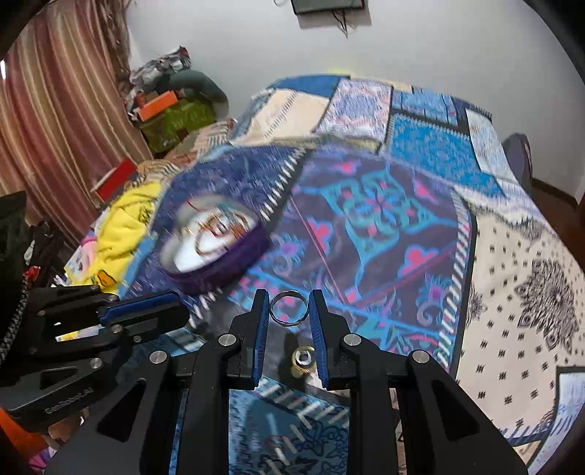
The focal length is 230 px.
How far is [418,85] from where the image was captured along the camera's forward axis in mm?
889

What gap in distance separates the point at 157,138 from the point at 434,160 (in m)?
1.74

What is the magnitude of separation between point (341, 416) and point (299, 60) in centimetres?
155.2

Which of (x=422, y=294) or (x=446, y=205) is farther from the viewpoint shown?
(x=446, y=205)

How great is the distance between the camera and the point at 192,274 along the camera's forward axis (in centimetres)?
17.3

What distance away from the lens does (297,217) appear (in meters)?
0.23

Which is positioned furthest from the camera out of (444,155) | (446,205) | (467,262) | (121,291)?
(444,155)

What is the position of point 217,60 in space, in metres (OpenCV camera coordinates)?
(-0.489, -1.307, 1.185)

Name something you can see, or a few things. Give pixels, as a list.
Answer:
- bed (512, 292)
- silver ring (288, 308)

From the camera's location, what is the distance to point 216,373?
0.197 feet

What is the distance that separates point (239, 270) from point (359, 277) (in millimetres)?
104

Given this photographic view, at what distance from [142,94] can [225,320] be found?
1.77 meters

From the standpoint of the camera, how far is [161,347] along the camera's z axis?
0.514 feet

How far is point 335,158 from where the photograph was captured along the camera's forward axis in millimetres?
257

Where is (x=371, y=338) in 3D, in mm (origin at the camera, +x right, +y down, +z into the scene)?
(65, 73, 150)

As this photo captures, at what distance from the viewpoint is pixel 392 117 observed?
45.8 cm

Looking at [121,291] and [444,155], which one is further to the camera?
[444,155]

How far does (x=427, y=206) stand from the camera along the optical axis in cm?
19.2
